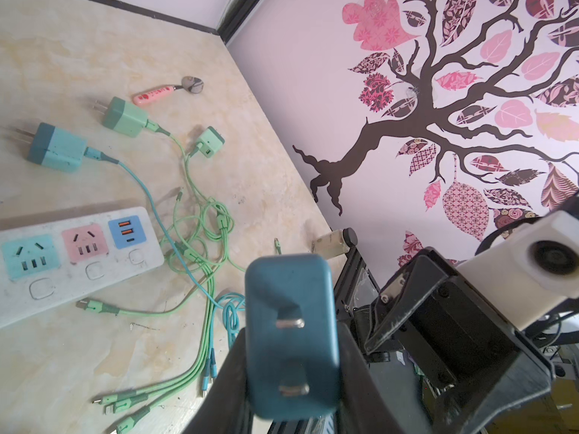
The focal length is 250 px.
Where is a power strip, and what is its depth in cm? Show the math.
Location: (62, 296)
Opposite edges: (15, 227), (46, 309)
Apparent size = √((46 − 15)² + (309 − 227)²) = 88 px
Real size ≈ 7.8 cm
Depth = focal length × real size / apparent size = 250 × 7.8 / 88 = 22.2 cm
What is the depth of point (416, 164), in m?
0.687
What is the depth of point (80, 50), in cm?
38.3
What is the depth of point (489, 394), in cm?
13.8
